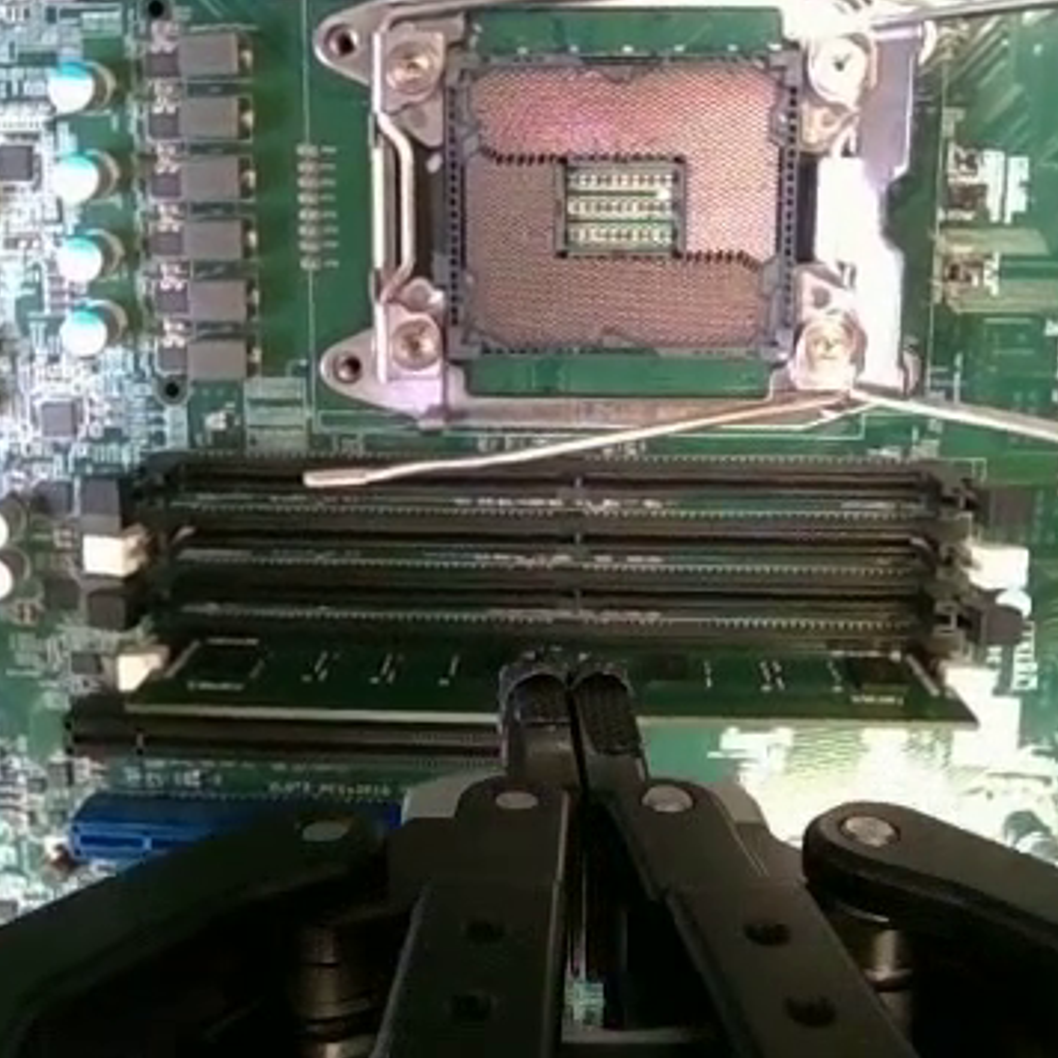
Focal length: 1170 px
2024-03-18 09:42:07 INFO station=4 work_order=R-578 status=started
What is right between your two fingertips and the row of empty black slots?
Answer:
A green memory module
open gripper how much for the square metal processor socket seen at [622, 203] (mm)? Answer in JSON.
Answer:
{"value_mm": 55}
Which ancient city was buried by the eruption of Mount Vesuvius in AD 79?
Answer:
The Roman city of Pompeii was buried by that eruption.
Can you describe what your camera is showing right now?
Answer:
A black two-fingered gripper is at a green memory module near a row of black slots on a computer motherboard, with an open processor socket above them.
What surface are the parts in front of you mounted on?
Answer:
A green circuit board
depth of the ram seen at [396, 679]
Answer in mm. Answer in JSON.
Answer:
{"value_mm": 196}
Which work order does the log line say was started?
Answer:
R-578
